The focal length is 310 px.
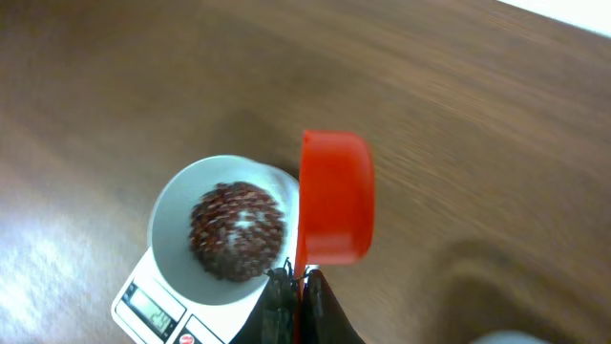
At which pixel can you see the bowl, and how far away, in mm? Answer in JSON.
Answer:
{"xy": [224, 234], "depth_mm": 287}

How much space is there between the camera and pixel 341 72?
36.1cm

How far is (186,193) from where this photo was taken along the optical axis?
0.925 feet

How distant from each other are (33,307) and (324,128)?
386mm

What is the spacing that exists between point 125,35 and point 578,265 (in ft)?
1.920

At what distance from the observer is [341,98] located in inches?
13.88

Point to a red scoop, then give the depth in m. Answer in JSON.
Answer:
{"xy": [333, 200], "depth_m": 0.108}

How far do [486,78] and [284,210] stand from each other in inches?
10.16

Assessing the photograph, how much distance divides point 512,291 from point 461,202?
0.089m

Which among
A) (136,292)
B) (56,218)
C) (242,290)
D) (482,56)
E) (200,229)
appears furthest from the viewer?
(56,218)

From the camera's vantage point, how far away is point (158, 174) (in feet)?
1.199

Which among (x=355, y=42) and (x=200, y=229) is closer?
(x=200, y=229)

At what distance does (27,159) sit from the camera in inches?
15.85

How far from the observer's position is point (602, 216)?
28.1 centimetres

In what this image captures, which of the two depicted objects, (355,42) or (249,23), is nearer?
(355,42)

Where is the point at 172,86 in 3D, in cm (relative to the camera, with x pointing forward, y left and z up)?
(39.4, 16.7, 10.8)

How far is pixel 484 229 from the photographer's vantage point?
295 millimetres

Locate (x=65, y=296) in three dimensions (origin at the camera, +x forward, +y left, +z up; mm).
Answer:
(346, 268, -141)

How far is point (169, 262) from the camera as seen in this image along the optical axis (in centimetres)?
25.9
